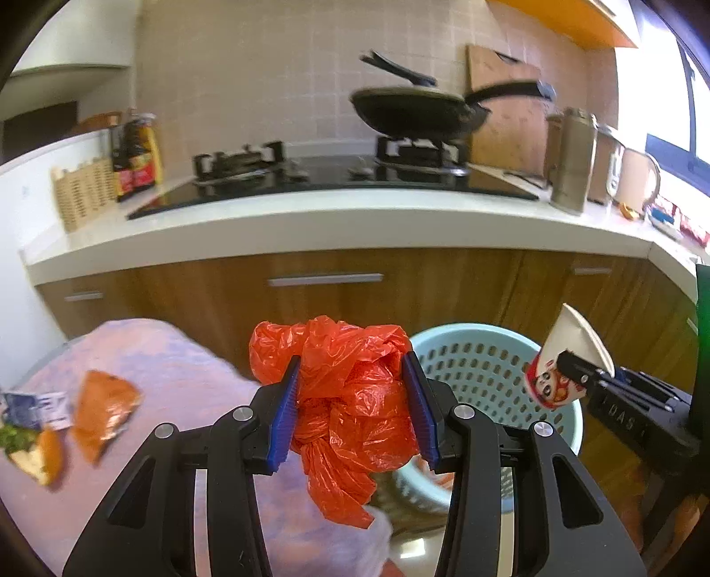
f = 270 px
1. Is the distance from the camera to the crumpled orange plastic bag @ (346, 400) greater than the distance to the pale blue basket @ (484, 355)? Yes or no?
No
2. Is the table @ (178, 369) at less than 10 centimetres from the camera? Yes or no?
No
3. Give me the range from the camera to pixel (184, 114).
~61.6 centimetres
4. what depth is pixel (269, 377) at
~12.3 centimetres
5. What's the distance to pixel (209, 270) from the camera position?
~32.9 centimetres
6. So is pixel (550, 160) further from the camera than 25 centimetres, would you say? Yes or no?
Yes
